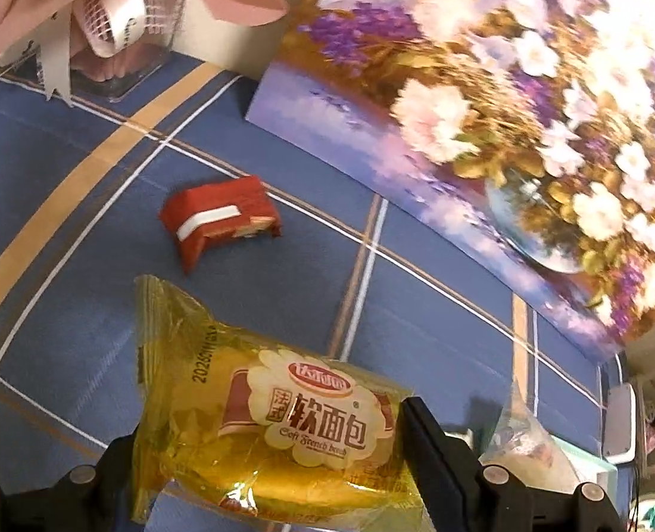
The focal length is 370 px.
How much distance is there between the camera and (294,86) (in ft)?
1.004

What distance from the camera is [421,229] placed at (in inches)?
14.55

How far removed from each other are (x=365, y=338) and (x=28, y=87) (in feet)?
1.330

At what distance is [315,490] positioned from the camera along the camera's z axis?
0.270 ft

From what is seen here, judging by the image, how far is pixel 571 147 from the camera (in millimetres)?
281

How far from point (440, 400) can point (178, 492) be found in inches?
8.23

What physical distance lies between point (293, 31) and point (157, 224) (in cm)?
20.2

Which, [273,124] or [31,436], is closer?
[31,436]

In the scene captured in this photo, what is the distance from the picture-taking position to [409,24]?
252 millimetres

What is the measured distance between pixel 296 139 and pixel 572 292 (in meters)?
0.368

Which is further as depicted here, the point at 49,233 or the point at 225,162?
the point at 225,162

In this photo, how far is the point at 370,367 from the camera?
25.9 centimetres

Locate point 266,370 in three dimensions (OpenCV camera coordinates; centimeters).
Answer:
(-1.5, 2.6, 8.9)

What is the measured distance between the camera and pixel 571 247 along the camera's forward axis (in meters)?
0.345

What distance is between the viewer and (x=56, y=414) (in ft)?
0.491

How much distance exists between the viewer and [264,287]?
253 millimetres

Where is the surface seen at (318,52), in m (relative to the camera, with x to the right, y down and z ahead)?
(-0.002, -0.188, 0.282)

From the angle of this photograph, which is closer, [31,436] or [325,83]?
[31,436]

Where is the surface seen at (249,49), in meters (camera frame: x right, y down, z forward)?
(-0.080, -0.250, 0.357)

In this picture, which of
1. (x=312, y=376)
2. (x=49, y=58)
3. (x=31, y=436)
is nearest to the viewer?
(x=312, y=376)

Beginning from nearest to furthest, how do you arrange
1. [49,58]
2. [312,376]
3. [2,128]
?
[312,376] → [49,58] → [2,128]

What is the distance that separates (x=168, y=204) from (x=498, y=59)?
0.963 ft
